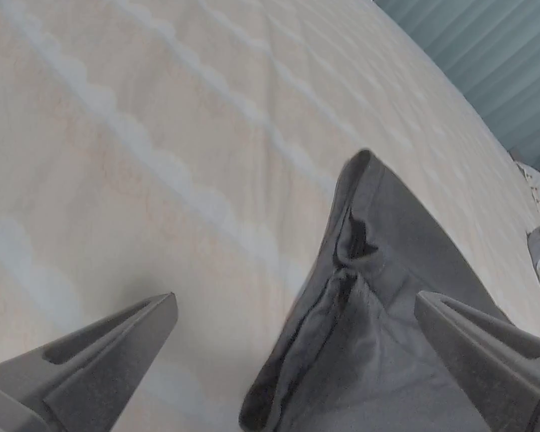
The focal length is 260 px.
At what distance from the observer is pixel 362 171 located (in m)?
0.182

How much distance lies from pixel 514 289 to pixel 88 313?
1.692ft

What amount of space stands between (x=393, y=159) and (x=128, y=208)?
24.8 cm

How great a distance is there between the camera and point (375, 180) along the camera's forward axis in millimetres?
180

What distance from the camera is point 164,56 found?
0.492 feet

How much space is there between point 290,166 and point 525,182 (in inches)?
58.81

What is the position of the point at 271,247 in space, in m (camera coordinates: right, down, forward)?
(0.000, 0.017, 0.140)

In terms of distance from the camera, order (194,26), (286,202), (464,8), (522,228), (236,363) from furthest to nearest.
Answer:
(464,8), (522,228), (194,26), (286,202), (236,363)

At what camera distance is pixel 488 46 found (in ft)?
3.027

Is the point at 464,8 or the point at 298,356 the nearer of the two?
the point at 298,356

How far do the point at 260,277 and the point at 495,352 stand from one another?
3.97 inches

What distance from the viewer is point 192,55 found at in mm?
164

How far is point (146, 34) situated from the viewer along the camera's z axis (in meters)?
0.148

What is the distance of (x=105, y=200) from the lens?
10.5cm

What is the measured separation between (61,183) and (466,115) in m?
1.016

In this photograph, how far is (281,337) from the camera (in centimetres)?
12.1

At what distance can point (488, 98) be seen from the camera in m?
1.118

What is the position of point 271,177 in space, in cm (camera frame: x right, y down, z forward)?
(0.1, -2.3, 15.9)

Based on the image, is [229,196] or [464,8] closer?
[229,196]

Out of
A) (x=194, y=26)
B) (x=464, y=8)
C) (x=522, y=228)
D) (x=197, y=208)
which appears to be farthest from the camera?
(x=464, y=8)

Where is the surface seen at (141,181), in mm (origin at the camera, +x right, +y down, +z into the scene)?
(-61, -15, 117)

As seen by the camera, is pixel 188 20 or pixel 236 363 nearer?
pixel 236 363

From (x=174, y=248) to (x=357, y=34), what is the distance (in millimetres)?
495
